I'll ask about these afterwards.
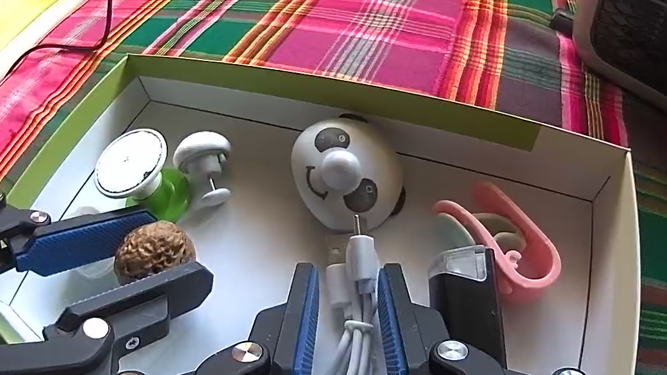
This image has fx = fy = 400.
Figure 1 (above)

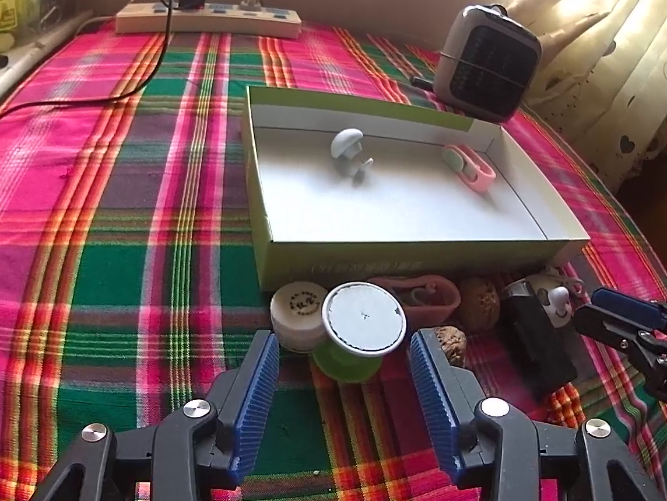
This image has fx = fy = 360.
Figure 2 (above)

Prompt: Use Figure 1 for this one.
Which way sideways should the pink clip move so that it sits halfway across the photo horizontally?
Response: left

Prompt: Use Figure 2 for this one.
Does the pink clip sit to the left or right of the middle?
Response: right

